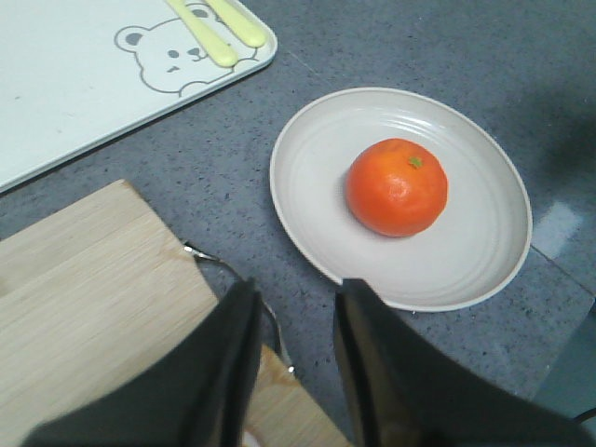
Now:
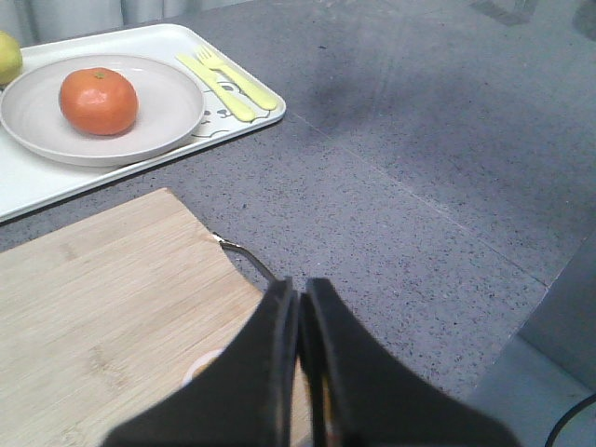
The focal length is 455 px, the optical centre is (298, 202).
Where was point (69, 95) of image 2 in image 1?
out of view
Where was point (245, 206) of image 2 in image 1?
[228, 195]
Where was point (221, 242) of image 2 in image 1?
[197, 257]
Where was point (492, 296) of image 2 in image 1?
[527, 312]
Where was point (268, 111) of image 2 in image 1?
[255, 49]
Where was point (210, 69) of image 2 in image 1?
out of view
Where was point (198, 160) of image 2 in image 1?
[166, 128]
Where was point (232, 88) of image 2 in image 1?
[206, 14]
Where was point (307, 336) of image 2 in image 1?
on the gripper
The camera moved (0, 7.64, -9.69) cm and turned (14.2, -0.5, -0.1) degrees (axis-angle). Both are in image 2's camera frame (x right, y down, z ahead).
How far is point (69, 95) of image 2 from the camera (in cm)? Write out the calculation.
In image 1: out of view, so can't triangulate
Depth by eye ≈ 43.5 cm
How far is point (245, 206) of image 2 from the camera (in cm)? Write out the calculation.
In image 1: (228, 195)
Lens distortion: small
Corrected for the turn = (228, 195) rotated by (-14.2, 0.5, 0.1) degrees = (230, 310)
Shift in y = 310 − 206 = 104 px
Pixels from centre = 310 − 202 = 108 px
Depth = (focal length × move down − pixels from centre × move ahead) / shift = (455 × 7.64 − 108 × (-9.69)) / 104 = (3476.2 − (-1046.52)) / 104 = 4522.72 / 104 = 43.5 cm
